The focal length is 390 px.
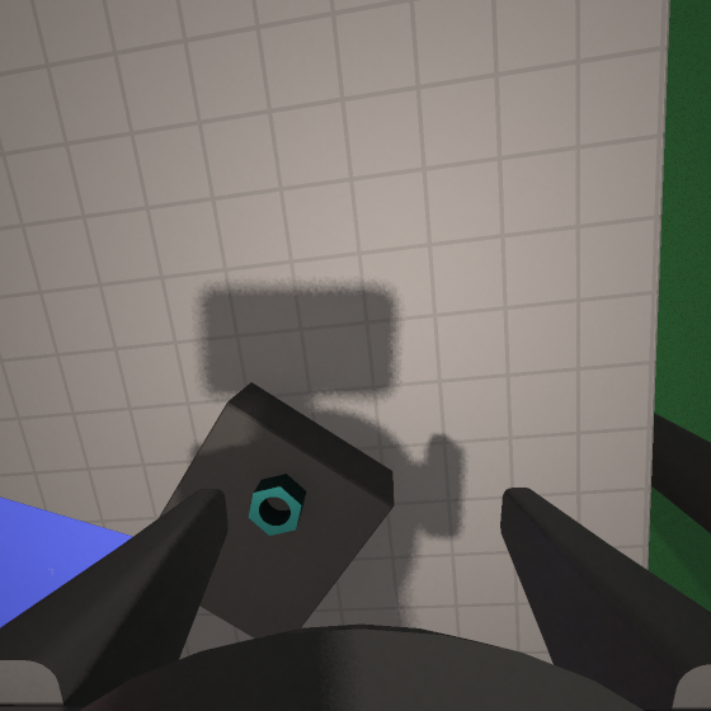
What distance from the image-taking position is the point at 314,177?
165 mm

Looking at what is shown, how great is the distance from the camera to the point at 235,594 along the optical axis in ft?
0.573

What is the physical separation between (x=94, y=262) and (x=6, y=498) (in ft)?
0.457

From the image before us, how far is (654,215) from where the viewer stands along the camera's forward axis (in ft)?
0.518

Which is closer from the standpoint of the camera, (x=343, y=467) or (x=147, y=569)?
(x=147, y=569)

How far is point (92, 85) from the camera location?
0.164 meters

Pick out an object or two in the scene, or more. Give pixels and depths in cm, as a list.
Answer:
- nut [271, 514]: 16.0 cm
- box [330, 521]: 16.3 cm

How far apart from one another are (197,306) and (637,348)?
0.639 ft

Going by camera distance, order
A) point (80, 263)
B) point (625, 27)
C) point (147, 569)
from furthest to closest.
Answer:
point (80, 263) → point (625, 27) → point (147, 569)

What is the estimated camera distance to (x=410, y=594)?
0.203 m

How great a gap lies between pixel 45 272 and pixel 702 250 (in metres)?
0.994

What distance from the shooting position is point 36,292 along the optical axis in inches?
7.26

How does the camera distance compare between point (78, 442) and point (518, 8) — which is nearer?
point (518, 8)

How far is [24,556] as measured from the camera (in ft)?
0.710

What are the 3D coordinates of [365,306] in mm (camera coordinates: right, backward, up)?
(4, -174, 22)

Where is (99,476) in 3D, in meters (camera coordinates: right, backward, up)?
(-0.132, -0.202, -0.062)

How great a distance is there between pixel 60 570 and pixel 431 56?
0.309m

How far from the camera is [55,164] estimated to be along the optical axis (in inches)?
6.75
